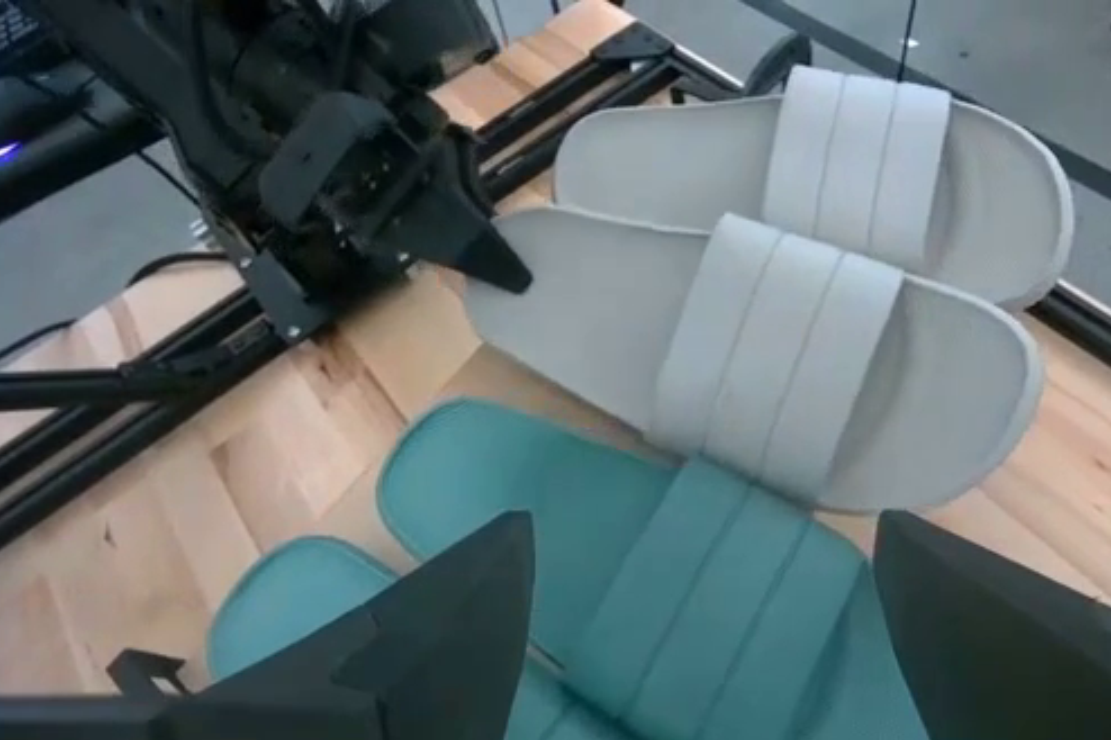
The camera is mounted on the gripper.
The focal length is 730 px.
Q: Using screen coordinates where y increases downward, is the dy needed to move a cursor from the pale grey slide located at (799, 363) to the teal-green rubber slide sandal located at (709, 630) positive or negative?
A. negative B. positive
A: B.
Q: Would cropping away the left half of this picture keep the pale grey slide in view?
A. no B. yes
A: B.
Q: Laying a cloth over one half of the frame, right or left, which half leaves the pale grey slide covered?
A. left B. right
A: B.
